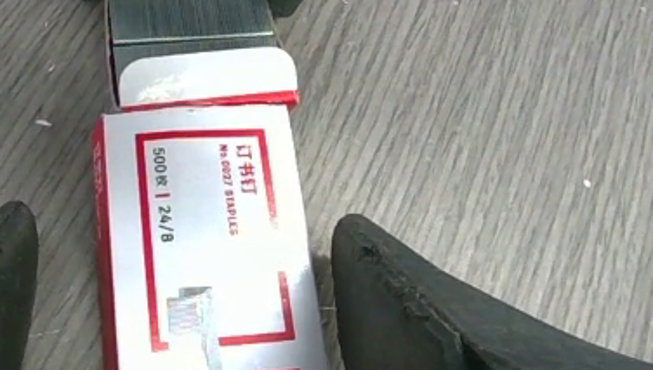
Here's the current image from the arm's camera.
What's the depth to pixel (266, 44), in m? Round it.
0.16 m.

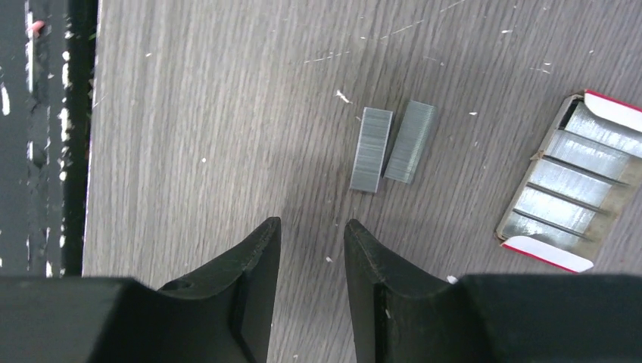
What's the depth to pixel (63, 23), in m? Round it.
0.15 m.

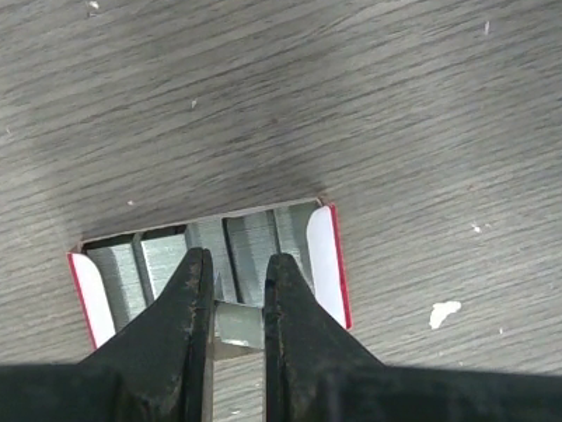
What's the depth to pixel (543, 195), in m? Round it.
0.18 m.

